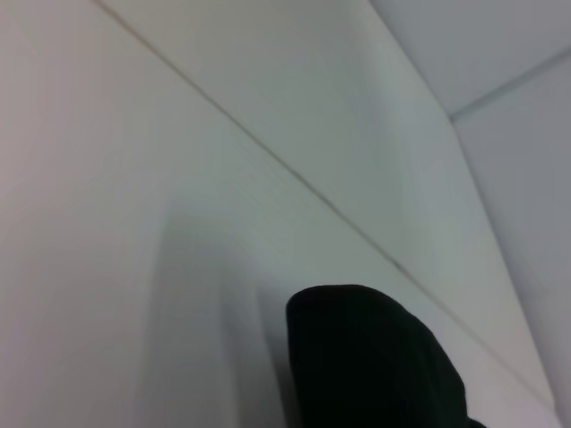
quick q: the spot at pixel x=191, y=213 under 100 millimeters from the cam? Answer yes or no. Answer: no
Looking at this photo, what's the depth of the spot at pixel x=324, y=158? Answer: It's 389 millimeters away.
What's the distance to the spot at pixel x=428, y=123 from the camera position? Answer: The depth is 806 millimeters.
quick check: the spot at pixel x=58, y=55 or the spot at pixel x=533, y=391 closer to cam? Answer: Pretty sure it's the spot at pixel x=58, y=55.
